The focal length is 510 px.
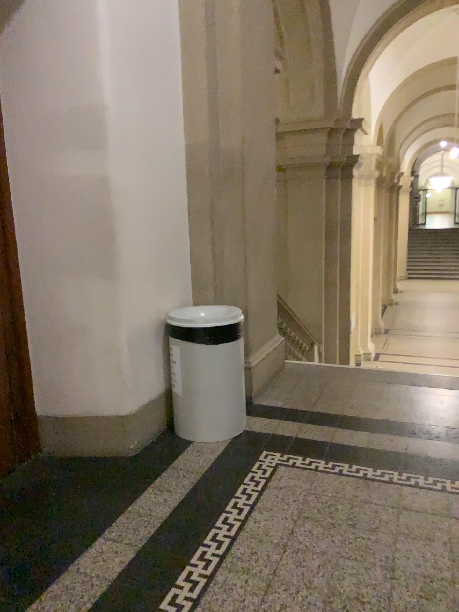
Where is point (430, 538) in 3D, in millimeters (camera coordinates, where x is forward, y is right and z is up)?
(2004, 800, -946)

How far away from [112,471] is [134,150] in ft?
5.50

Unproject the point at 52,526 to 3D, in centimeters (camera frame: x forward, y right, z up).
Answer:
(215, -75, -97)

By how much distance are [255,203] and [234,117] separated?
0.62m

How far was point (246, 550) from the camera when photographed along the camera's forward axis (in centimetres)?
197

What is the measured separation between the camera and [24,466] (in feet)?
8.76

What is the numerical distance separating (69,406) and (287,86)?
2950 millimetres

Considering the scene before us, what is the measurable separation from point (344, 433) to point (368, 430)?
15 cm

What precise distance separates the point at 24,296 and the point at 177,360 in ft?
2.98

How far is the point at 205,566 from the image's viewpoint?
1.89m

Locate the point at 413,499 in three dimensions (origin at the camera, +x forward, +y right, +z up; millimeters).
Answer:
(2258, 827, -895)

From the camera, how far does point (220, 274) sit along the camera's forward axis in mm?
3371

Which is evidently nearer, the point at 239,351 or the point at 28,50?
the point at 28,50

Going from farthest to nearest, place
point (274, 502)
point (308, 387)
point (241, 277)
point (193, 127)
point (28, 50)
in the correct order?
point (308, 387) > point (241, 277) > point (193, 127) > point (28, 50) > point (274, 502)

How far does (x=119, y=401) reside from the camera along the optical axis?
9.06 ft

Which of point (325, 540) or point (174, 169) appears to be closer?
point (325, 540)

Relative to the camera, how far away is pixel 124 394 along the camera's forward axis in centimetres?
275

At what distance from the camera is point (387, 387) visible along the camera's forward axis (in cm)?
368

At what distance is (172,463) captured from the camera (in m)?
2.67

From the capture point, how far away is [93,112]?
248 cm

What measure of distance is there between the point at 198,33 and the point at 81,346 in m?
1.97

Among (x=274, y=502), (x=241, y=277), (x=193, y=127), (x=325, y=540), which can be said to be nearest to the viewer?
(x=325, y=540)

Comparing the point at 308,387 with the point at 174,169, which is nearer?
the point at 174,169
